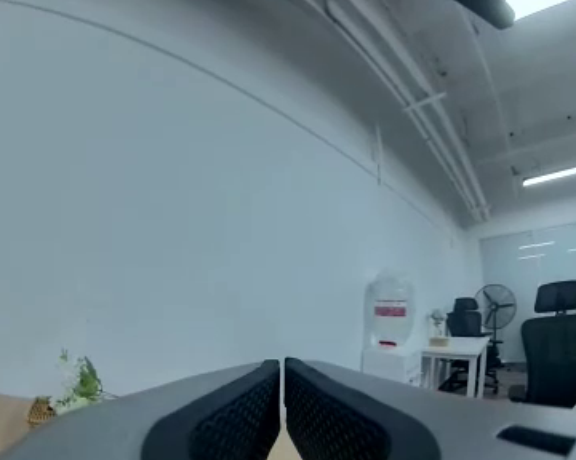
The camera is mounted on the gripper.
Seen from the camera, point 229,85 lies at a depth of 43.0 in.
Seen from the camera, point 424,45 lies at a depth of 83.8 in.
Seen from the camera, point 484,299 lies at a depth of 134.4 in.
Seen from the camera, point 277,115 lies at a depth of 50.2 in.
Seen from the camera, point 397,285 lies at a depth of 54.4 in.
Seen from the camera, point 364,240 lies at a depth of 62.6 in.
